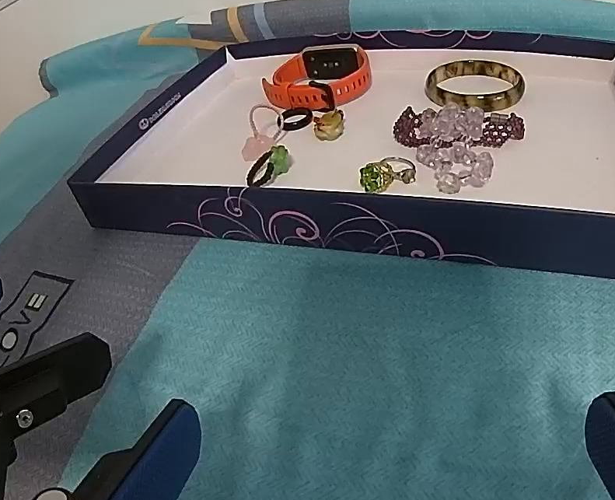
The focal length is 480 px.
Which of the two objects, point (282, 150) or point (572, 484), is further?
point (282, 150)

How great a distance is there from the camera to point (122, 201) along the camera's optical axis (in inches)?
9.05

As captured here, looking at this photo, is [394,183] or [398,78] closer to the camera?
[394,183]

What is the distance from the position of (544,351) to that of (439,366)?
0.117 feet

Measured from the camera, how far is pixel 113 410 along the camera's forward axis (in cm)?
16.3

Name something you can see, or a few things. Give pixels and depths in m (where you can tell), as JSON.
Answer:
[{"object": "orange smartwatch", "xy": [321, 75]}, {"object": "green-stone ring", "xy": [378, 174]}, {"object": "brown-green bangle", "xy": [474, 83]}, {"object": "shallow dark-blue box", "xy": [386, 235], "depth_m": 0.180}]

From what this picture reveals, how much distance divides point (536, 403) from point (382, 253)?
0.279 ft

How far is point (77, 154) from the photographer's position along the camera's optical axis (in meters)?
0.348

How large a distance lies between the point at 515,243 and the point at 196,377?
125 millimetres

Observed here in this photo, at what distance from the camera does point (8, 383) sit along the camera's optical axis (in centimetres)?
10.9

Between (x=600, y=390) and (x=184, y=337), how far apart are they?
151 mm

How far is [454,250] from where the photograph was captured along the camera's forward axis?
172 mm

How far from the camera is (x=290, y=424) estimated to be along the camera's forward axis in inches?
5.67

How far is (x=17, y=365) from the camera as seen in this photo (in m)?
0.113

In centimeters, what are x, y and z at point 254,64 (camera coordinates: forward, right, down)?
(35.2, -4.5, -14.4)

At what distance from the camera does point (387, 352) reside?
0.509 ft

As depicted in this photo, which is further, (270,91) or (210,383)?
(270,91)

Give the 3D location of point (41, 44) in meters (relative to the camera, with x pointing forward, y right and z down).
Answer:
(0.549, -0.383, -0.283)
